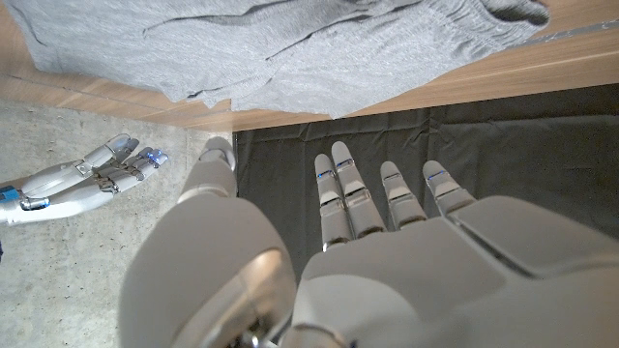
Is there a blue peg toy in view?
no
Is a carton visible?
no
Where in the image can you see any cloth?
x=289, y=48
